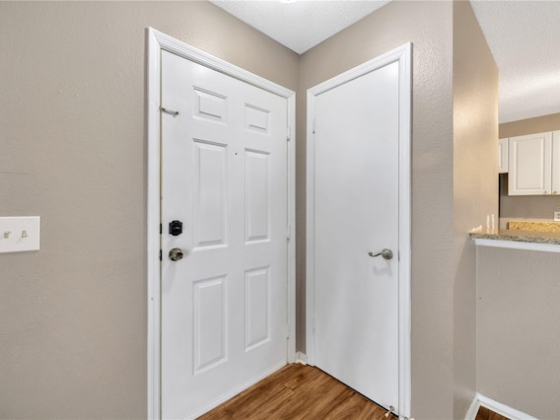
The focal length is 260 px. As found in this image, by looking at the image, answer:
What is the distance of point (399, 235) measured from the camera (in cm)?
145

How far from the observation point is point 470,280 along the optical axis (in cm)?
149

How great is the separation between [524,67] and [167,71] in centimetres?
278

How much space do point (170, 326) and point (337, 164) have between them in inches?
54.5

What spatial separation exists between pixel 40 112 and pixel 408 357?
2047 millimetres

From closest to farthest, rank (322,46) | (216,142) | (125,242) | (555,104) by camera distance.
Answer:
1. (125,242)
2. (216,142)
3. (322,46)
4. (555,104)

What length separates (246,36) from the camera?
166 centimetres

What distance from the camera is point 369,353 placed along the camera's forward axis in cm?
160

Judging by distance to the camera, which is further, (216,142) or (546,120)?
(546,120)

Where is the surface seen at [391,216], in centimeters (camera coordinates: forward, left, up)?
(149, -63, -4)

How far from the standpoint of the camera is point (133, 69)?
1217 millimetres

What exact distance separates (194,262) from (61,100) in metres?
0.93

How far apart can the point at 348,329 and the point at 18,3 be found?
2232mm

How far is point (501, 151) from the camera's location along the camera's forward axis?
10.9 ft

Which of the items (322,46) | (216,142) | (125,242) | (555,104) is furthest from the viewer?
(555,104)

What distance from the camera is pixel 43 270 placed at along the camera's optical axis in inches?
39.6

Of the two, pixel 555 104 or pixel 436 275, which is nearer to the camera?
pixel 436 275

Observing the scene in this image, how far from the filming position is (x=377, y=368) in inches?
61.6

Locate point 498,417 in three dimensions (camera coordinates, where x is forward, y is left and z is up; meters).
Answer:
(1.49, -1.23, -1.17)

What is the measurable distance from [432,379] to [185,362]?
1.29 m

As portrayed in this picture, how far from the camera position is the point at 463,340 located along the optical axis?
1.39m

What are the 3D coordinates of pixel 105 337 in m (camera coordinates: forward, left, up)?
(1.15, 0.78, -0.57)
